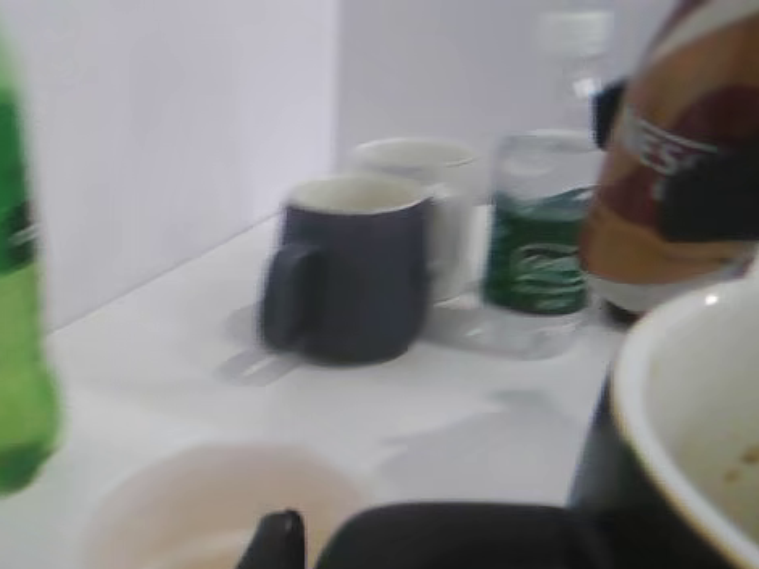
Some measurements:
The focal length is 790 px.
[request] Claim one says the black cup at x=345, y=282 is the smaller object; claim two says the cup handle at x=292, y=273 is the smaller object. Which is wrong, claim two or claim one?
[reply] Claim one.
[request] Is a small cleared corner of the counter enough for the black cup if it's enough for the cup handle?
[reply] No.
